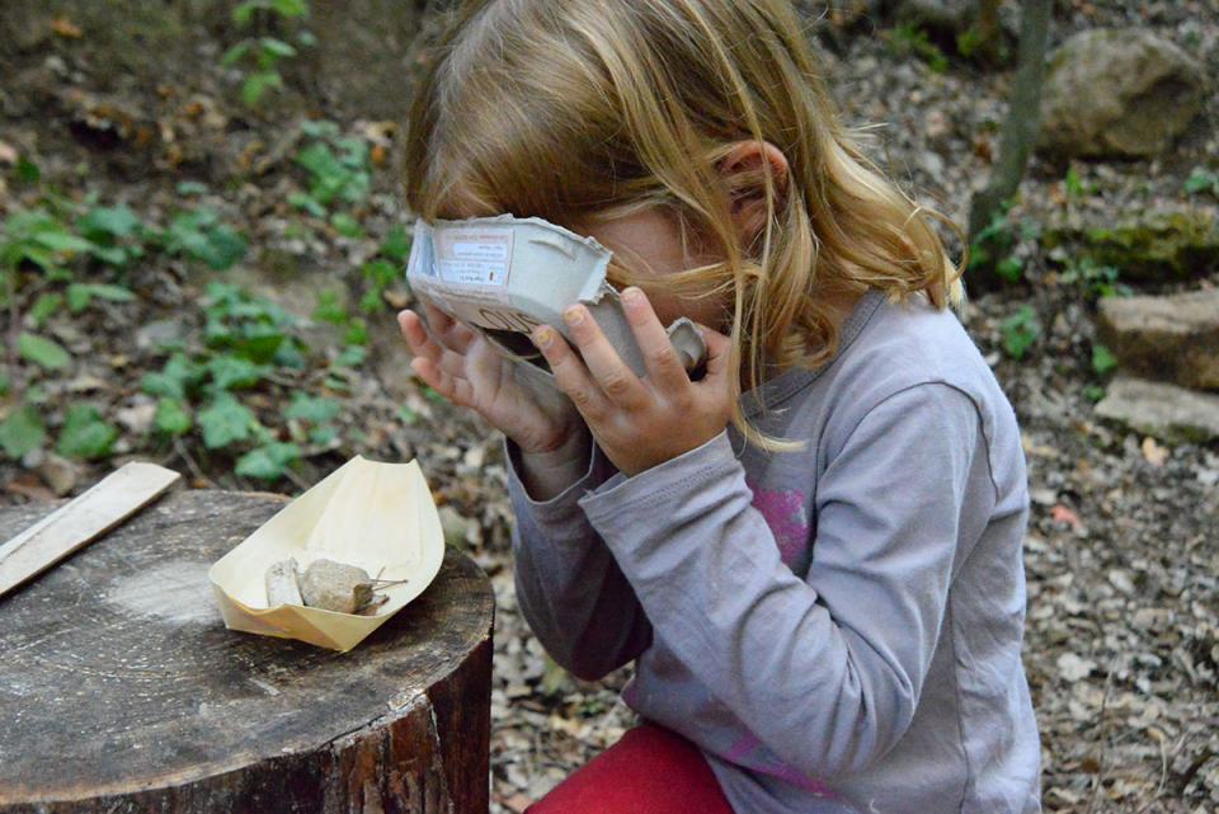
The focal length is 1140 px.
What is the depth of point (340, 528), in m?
1.592
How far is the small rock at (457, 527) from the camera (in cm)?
308.0
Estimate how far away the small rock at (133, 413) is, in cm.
320.9
